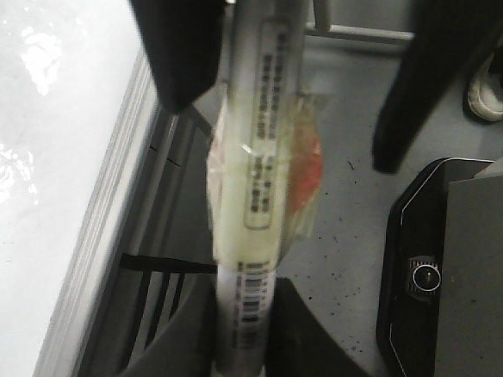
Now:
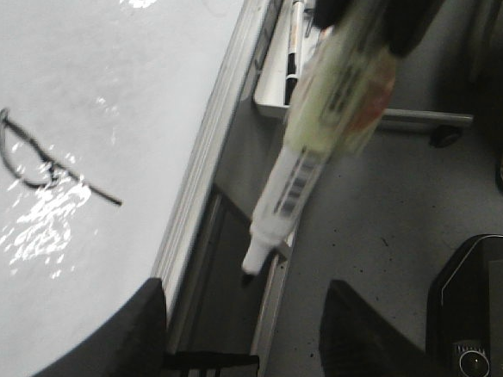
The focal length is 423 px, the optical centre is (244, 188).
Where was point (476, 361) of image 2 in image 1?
[429, 274]
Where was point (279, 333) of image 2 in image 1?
hidden
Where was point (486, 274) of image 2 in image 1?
[444, 194]
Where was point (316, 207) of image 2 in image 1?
hidden
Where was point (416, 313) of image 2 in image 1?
[376, 233]
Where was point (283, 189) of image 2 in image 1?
moved
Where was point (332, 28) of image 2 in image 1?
moved
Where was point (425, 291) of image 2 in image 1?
[386, 212]
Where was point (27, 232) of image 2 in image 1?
out of view
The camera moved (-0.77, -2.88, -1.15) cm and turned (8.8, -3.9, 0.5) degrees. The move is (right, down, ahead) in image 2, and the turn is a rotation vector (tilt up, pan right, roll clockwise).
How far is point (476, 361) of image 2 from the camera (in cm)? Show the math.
Same point in image 1: (429, 274)
Lens distortion: small
Corrected for the turn = (429, 274) rotated by (-8.8, 3.9, -0.5) degrees = (475, 347)
Disparity in y = 347 - 361 = -14 px
Pixels from centre = 347 - 188 = 159 px
Depth = (focal length · move down - pixels from centre · move ahead) / disparity = (423 · (-2.88) - 159 · (-1.15)) / (-14) = (-1218.24 - (-182.85)) / (-14) = -1035.39 / (-14) = 74.0 cm
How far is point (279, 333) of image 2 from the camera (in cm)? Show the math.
Same point in image 1: hidden, so can't triangulate
Depth by eye ≈ 102.9 cm
